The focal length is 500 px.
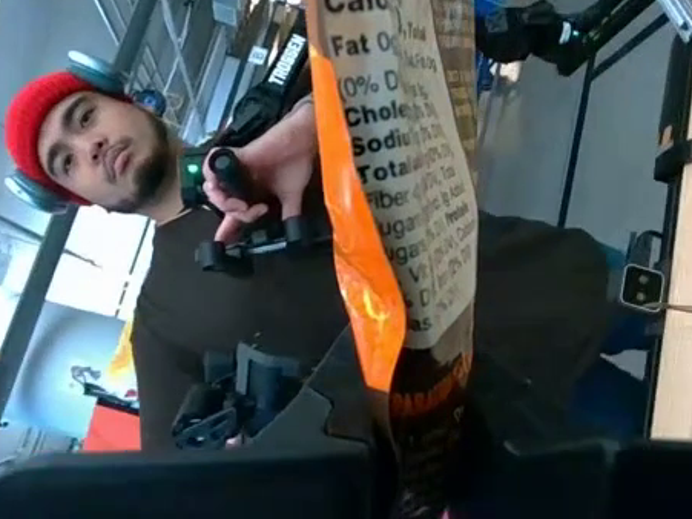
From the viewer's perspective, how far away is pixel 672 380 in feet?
1.511

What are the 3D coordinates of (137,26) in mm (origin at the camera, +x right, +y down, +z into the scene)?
(-1240, -1382, 2948)

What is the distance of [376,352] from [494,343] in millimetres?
502

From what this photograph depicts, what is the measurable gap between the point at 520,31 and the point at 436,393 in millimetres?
861

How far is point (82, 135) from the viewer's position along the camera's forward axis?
2.087ft

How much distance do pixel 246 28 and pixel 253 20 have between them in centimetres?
9.0

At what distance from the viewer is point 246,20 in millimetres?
4191

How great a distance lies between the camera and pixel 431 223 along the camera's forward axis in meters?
0.061

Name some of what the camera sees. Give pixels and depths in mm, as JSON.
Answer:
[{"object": "red cap", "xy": [31, 117], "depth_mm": 639}]

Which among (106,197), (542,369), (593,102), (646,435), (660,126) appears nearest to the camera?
(646,435)

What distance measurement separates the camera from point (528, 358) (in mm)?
533

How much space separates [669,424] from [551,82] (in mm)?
2777

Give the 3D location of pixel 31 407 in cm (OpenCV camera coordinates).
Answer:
(-162.9, 76.7, 256.2)

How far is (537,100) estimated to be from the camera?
2937 millimetres

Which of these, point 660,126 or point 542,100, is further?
point 542,100

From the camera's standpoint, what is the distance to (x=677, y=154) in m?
0.531

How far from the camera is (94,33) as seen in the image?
3471 millimetres

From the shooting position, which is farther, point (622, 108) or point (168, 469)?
point (622, 108)
